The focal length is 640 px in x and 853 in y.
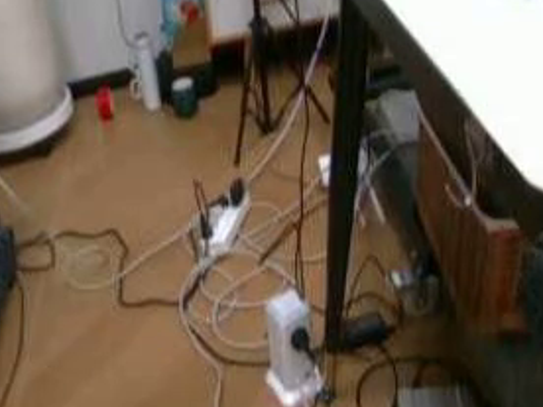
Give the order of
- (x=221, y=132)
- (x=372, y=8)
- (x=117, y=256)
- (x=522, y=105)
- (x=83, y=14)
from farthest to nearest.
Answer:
(x=83, y=14) → (x=221, y=132) → (x=117, y=256) → (x=372, y=8) → (x=522, y=105)

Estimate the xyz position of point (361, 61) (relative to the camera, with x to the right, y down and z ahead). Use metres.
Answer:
(0.132, -0.158, 0.975)

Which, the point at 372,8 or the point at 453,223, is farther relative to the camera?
the point at 453,223

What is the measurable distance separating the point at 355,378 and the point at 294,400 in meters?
0.134

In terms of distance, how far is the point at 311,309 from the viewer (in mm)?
1514

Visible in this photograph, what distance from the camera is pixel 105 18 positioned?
2587 millimetres

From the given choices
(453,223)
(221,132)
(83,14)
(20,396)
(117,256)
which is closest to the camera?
(453,223)

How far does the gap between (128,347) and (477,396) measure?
0.771 m

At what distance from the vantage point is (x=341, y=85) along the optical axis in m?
0.998

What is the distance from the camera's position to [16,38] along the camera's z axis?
2.161 metres

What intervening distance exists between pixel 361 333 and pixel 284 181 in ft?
2.072

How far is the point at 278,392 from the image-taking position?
4.326 feet

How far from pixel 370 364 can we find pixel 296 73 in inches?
52.49

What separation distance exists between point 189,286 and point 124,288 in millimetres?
187

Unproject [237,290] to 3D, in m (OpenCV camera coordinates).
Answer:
(-0.087, 0.162, 1.600)

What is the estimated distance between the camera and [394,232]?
1640mm

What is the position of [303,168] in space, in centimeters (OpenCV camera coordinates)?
(9.8, -8.2, 199.3)

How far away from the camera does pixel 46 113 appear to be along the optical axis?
2.309 meters

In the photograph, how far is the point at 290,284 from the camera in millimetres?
1592

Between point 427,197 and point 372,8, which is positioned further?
point 427,197

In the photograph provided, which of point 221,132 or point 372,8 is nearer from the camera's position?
point 372,8

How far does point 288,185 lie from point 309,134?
262 mm

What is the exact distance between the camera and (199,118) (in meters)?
2.367
